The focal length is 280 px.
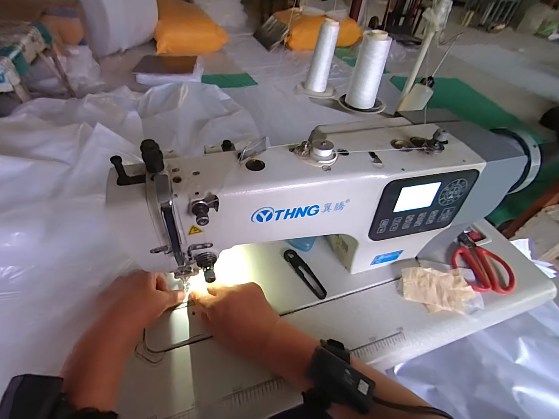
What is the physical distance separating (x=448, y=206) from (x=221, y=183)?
0.330 m

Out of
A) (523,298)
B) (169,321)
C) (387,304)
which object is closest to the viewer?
(169,321)

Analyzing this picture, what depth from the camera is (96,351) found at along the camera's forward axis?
0.279m

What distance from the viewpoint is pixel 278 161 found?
0.322 metres

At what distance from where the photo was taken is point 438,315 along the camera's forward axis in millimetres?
447

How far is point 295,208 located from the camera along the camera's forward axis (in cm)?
32.5

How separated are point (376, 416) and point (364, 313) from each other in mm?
153

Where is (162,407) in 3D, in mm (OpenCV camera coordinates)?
(-143, 242, 337)

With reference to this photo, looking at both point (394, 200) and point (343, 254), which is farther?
point (343, 254)

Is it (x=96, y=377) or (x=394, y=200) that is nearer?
(x=96, y=377)

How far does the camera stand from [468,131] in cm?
48.8

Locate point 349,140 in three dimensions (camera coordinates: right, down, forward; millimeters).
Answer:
(95, -95, 377)

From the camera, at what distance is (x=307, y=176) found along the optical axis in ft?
1.026

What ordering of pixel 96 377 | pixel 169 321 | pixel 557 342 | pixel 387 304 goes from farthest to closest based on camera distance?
pixel 557 342
pixel 387 304
pixel 169 321
pixel 96 377

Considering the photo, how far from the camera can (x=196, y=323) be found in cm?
40.7

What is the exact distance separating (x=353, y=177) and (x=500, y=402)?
2.108 ft

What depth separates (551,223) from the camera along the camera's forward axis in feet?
4.050

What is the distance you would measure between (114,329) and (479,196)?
583mm

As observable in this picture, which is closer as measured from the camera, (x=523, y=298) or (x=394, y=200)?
(x=394, y=200)

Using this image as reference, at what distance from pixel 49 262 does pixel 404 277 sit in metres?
0.517

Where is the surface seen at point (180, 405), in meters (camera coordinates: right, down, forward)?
(-0.122, 0.241, 0.339)

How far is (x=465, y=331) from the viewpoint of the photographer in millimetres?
454

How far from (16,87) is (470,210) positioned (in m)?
2.116
